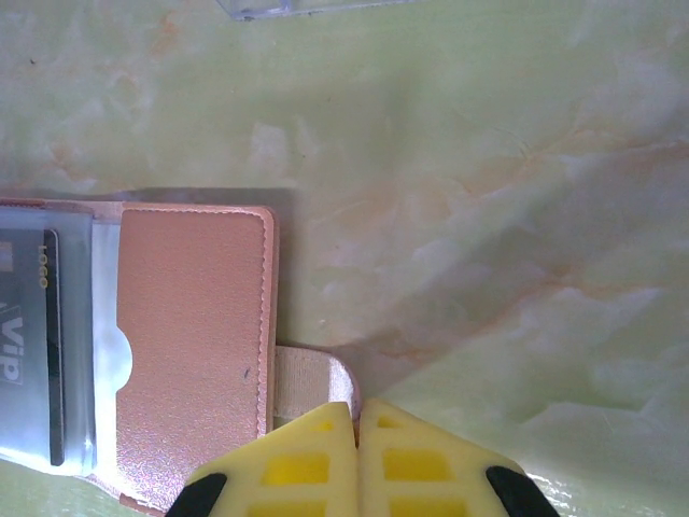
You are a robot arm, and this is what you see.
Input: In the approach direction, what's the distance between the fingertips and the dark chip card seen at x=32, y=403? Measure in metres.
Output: 0.047 m
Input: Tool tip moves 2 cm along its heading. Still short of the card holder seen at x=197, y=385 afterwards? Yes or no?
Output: yes
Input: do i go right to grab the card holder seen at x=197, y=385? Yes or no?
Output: no
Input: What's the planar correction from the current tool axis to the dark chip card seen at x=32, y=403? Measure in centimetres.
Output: left by 11.8 cm, then down by 4.0 cm
